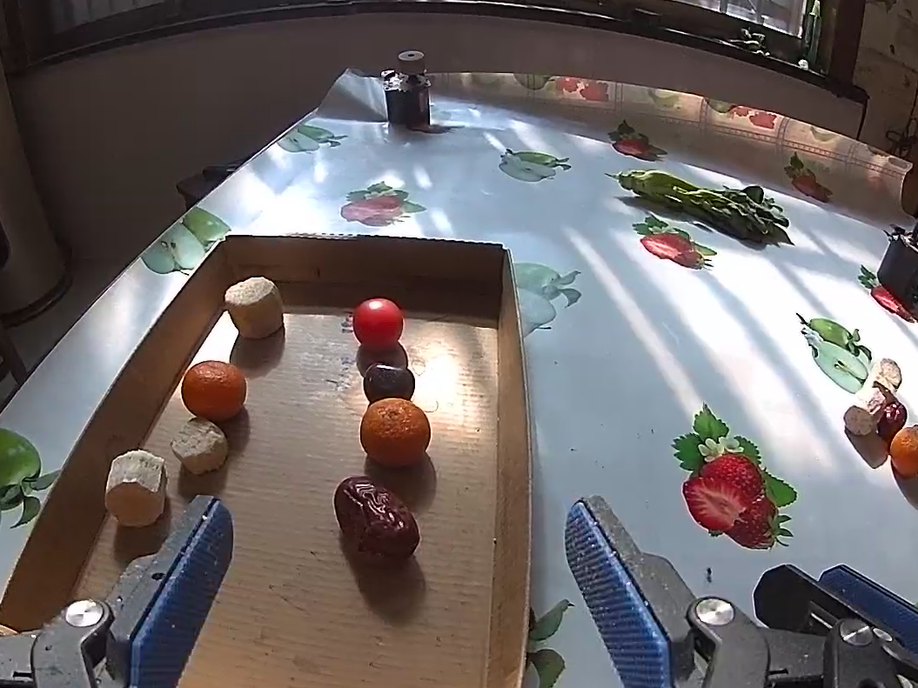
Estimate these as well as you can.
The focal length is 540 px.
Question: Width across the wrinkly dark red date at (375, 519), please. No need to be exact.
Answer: 1 inch

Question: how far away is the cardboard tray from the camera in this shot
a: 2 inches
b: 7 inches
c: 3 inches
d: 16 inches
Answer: b

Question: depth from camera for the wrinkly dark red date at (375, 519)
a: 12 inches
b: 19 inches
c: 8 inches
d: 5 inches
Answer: c

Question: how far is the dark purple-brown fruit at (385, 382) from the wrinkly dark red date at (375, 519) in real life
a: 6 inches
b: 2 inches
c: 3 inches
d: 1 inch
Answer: c

